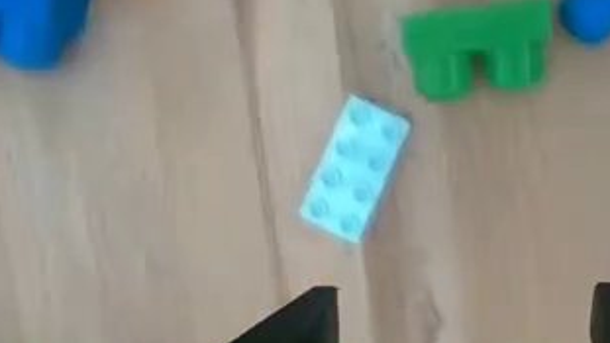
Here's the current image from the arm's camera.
What depth would a depth sensor at the camera report for the light blue brick at pixel (355, 171) in cm?
=> 30.3
Before I go further, how long is the light blue brick at pixel (355, 171) in cm?
=> 6.7
width of the light blue brick at pixel (355, 171) in cm?
=> 3.4
Distance between the green brick at pixel (479, 48) and the light blue brick at pixel (355, 171) please
(Unit: cm)
=> 8.1
How far is the green brick at pixel (479, 48) from where the picture was taken in cm?
=> 27.4
